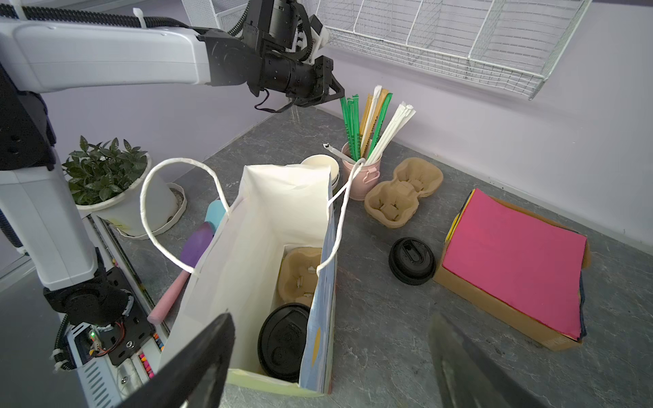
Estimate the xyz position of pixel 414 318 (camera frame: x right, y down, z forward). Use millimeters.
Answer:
(153, 210, 419)

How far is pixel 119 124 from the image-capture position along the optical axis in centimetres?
58.5

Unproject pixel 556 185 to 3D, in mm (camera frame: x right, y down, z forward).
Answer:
(529, -23, 534)

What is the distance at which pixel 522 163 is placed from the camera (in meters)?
0.56

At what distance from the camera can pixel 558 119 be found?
0.47 meters

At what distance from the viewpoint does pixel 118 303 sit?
0.43m

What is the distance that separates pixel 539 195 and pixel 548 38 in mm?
341

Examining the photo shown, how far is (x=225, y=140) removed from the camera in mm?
838

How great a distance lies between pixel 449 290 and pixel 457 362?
0.43 metres

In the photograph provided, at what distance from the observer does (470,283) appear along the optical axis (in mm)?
404

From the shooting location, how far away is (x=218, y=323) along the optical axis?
8.9cm

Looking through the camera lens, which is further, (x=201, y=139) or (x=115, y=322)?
(x=201, y=139)

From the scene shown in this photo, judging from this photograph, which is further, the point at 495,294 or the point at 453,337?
the point at 495,294

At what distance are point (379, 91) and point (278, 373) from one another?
49.8cm

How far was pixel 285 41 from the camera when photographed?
14.32 inches

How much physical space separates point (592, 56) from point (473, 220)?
0.32 metres

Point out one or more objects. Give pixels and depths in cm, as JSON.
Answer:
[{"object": "cup carrier", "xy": [300, 275], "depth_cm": 46.6}, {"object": "paper bag", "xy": [275, 211], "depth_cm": 35.9}]

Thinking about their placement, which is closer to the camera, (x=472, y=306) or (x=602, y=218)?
(x=472, y=306)
